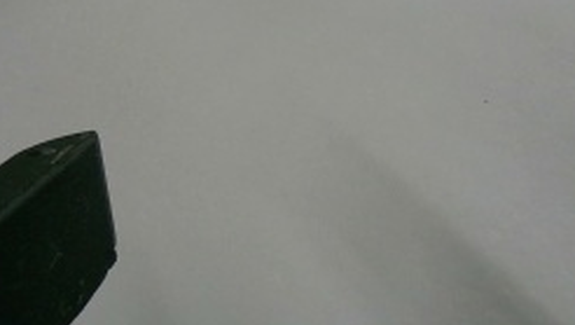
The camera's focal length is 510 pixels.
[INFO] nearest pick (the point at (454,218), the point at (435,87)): The point at (454,218)
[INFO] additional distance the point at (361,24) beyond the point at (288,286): 0.048m
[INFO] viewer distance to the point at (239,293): 0.163m
